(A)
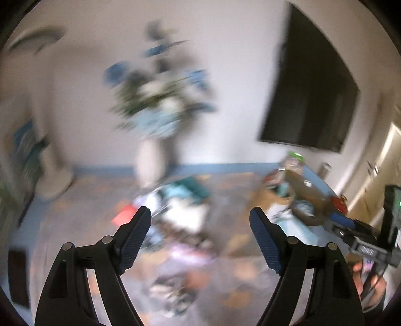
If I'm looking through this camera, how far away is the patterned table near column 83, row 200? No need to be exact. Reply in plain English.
From the lens, the patterned table near column 83, row 200 is about 0.31 m away.
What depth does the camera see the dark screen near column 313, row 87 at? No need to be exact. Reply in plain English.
The depth of the dark screen near column 313, row 87 is 0.42 m.
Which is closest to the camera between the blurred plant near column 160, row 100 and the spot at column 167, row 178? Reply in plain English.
Of the blurred plant near column 160, row 100 and the spot at column 167, row 178, the one in front from the camera's view is the blurred plant near column 160, row 100.
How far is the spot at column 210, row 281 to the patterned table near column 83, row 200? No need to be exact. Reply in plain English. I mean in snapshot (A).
A string stretched from the spot at column 210, row 281 to the patterned table near column 83, row 200 would measure 0.36 m.
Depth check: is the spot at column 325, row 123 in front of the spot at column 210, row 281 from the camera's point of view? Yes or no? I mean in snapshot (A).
No
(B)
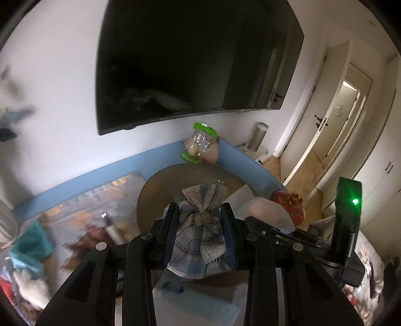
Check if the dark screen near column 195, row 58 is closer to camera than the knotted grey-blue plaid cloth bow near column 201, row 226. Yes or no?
No
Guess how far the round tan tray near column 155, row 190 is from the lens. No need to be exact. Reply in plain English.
Seen from the camera, the round tan tray near column 155, row 190 lies at a depth of 0.29 m.
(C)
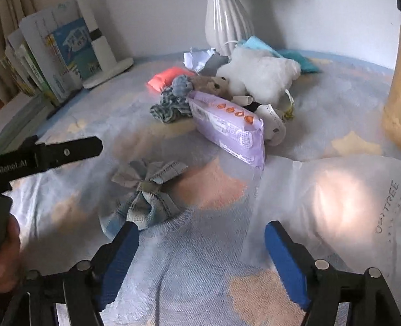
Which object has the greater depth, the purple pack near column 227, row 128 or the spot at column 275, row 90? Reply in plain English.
Of the purple pack near column 227, row 128 and the spot at column 275, row 90, the more distant from the viewpoint is the spot at column 275, row 90.
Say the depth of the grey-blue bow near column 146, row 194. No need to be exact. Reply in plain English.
The distance from the camera to the grey-blue bow near column 146, row 194 is 0.14 m.
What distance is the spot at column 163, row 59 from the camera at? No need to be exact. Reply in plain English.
The camera is separated from the spot at column 163, row 59 by 0.43 m.
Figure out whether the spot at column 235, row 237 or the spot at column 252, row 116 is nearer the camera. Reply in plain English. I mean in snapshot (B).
Weighing the spot at column 252, row 116 against the spot at column 235, row 237 for camera distance, the nearer is the spot at column 235, row 237.
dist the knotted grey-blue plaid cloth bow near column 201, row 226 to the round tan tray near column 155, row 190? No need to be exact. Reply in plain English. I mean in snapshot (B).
The 3D distance between the knotted grey-blue plaid cloth bow near column 201, row 226 and the round tan tray near column 155, row 190 comes to 0.19 m.
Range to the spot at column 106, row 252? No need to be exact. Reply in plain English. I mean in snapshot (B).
The depth of the spot at column 106, row 252 is 0.06 m.
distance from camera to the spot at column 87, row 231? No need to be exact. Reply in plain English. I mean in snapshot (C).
The scene depth at the spot at column 87, row 231 is 0.14 m.
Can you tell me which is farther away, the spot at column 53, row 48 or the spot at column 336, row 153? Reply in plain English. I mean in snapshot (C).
Between the spot at column 53, row 48 and the spot at column 336, row 153, the more distant from the lens is the spot at column 53, row 48.
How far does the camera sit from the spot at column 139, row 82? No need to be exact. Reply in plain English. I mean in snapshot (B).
The spot at column 139, row 82 appears at a camera distance of 0.22 m.
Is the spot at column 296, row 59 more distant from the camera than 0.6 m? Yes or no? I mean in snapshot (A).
No
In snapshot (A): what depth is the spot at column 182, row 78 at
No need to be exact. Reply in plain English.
Relative to the camera, the spot at column 182, row 78 sits at a depth of 0.34 m.
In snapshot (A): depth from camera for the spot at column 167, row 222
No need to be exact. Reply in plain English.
The estimated depth of the spot at column 167, row 222 from the camera is 0.30 m.
